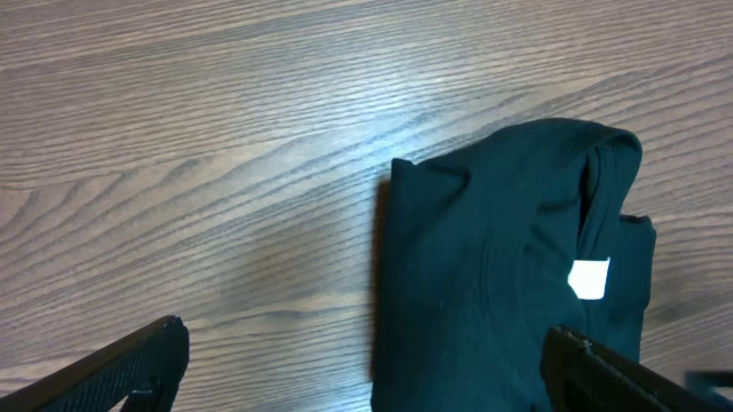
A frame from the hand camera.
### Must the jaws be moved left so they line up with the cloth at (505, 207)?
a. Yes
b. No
b

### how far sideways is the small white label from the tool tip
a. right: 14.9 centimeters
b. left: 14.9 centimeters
a

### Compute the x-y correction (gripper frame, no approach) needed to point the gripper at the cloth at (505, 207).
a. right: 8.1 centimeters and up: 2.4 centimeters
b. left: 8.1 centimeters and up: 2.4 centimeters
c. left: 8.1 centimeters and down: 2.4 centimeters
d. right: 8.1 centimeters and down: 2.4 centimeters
d

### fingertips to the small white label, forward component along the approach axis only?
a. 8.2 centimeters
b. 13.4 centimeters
b

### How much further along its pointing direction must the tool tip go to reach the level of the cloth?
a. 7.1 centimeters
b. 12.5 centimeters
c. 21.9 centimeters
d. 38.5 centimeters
b

